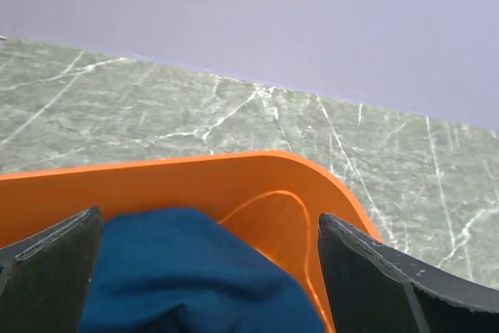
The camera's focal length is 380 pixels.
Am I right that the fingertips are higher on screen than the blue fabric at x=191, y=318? Yes.
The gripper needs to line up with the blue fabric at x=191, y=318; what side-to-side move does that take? Left 2.0 centimeters.
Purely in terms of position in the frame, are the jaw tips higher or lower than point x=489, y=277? Higher.
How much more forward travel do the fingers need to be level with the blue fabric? 2.2 centimeters.
